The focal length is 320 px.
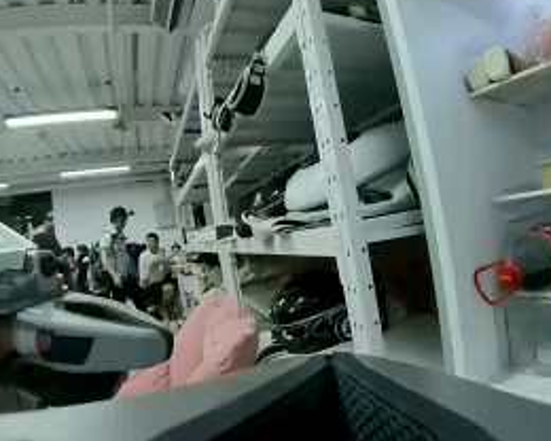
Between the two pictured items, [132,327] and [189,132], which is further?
[189,132]

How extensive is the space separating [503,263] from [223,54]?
4.512 ft

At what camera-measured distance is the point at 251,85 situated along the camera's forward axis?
2.295 ft

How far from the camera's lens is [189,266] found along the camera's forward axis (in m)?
3.146

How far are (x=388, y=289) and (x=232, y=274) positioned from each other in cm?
65.7

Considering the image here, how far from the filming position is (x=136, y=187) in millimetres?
4450

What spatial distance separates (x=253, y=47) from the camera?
1.333m

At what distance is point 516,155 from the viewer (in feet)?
1.797

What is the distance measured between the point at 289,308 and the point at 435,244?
0.758 metres

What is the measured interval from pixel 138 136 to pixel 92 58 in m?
1.462

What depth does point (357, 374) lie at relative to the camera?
9.7 cm

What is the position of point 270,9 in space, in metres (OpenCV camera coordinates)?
(-0.045, -0.794, 1.078)

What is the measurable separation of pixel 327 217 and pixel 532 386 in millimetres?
518

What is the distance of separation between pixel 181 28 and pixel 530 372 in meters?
2.818

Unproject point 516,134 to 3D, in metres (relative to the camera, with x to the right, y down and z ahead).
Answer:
(0.519, -0.185, 0.558)

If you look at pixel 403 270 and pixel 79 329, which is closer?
pixel 79 329

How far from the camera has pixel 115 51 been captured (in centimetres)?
261.7

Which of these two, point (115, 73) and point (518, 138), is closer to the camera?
point (518, 138)

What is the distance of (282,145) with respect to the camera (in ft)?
4.949

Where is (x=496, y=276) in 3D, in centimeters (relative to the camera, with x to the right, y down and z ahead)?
(37.6, 10.4, 46.6)

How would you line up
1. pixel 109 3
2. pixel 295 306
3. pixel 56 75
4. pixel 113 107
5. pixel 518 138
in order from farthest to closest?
pixel 113 107 > pixel 56 75 > pixel 109 3 > pixel 295 306 > pixel 518 138

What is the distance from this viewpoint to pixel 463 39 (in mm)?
511

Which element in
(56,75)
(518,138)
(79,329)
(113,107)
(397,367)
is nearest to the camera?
(397,367)
